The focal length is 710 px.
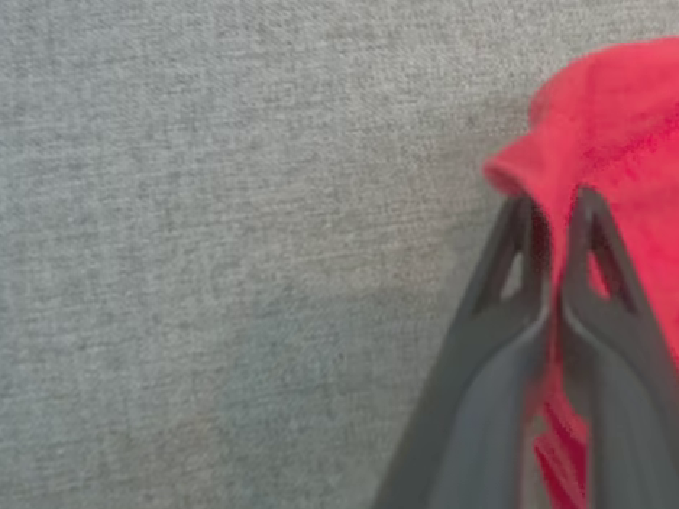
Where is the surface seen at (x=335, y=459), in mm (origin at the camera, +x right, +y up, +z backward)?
(0, -37, -138)

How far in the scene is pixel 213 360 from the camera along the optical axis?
140mm

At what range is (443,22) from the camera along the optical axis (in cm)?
13.9

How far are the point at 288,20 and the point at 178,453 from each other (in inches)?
3.25

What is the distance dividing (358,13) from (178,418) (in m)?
0.083

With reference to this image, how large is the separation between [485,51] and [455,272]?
0.148 feet

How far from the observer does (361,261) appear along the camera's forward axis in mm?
138

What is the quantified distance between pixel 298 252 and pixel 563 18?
7.1 cm

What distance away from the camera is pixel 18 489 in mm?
143

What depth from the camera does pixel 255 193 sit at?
0.462 ft

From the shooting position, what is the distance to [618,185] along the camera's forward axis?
0.128 m

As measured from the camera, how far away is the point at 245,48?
0.143 metres

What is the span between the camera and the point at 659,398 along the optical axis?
68 mm

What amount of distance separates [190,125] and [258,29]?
23mm

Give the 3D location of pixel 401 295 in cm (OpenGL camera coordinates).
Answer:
(1.2, -0.8, -13.7)

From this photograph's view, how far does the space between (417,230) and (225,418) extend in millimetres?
48

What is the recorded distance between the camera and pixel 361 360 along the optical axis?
13.7 cm

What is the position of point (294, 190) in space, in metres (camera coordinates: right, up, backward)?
(-0.008, 0.012, -0.140)
